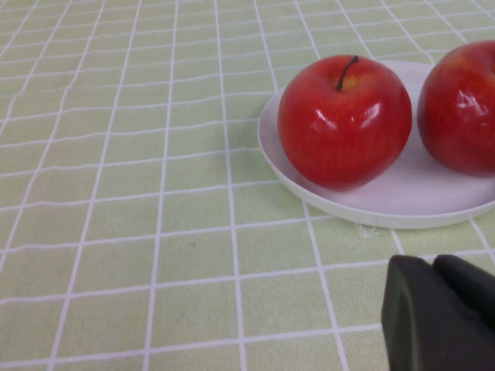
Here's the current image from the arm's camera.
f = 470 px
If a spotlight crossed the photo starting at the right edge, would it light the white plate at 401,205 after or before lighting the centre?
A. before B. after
A. before
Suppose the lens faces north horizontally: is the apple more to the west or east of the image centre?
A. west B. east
B. east
